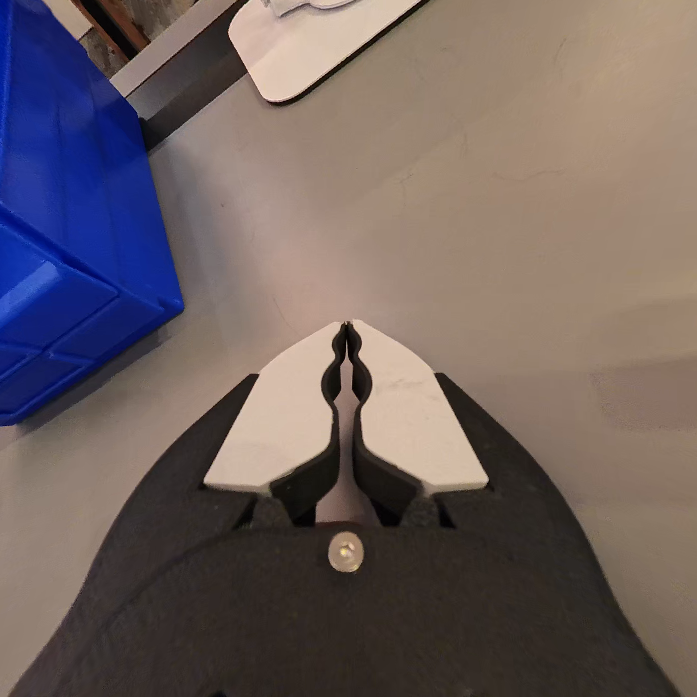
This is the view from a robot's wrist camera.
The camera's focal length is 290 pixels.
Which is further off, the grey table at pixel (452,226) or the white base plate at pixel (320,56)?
the white base plate
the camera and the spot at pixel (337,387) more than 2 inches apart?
yep
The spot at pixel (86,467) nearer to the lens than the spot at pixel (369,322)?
nope
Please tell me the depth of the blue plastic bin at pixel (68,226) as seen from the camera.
5.6 inches
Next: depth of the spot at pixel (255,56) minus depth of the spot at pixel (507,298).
4.6 inches
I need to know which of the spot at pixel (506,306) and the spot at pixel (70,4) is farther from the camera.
the spot at pixel (70,4)
